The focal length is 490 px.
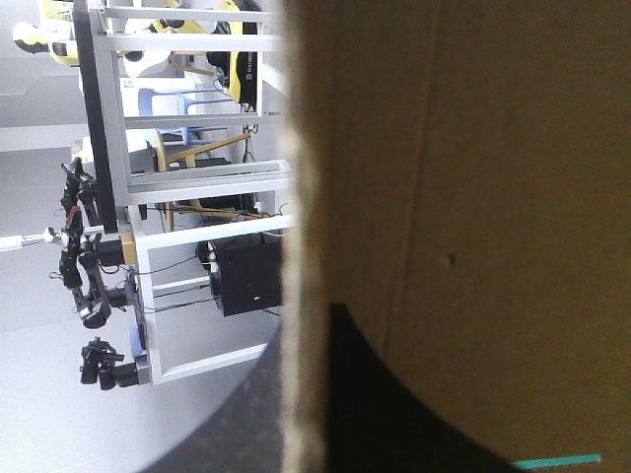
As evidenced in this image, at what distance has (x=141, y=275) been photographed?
1831 mm

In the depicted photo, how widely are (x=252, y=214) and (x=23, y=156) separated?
250.6cm

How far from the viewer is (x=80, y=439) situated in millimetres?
2466

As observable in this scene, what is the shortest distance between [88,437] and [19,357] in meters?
0.70

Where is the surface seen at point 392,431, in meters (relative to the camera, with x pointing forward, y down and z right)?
(0.067, 0.030, 0.011)

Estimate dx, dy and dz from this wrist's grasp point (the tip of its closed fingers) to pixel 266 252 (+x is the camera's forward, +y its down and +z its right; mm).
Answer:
(2049, 149, -201)

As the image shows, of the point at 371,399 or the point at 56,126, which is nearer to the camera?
the point at 371,399

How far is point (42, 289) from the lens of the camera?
323.5 cm

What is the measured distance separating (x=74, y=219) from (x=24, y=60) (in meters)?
3.36

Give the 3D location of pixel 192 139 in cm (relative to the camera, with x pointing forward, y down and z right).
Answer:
(361.4, -54.0, -87.8)

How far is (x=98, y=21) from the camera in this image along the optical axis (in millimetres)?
1563

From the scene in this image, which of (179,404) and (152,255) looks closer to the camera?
(152,255)

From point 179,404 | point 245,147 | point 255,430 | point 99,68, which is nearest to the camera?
point 255,430

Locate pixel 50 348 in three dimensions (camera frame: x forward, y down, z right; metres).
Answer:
(2.876, 0.796, -1.521)

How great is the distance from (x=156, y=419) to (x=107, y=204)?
1.46 meters

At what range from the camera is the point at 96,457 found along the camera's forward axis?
2.40 meters

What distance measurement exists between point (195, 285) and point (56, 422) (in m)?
0.97

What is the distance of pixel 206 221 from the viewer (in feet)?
11.16

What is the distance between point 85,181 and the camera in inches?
83.78

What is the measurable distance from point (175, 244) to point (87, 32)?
30.61 inches

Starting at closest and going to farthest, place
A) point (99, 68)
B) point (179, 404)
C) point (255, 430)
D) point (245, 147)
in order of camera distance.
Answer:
1. point (255, 430)
2. point (99, 68)
3. point (179, 404)
4. point (245, 147)

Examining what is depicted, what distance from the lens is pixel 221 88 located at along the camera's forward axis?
142.83 inches

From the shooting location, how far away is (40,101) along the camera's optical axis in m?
4.55

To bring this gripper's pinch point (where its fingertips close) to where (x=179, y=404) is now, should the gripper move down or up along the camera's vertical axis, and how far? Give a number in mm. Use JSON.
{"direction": "down", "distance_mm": 1025}

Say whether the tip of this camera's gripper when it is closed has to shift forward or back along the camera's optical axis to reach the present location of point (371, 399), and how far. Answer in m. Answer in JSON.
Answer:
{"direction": "back", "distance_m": 0.044}

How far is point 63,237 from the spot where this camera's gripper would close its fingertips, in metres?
1.75
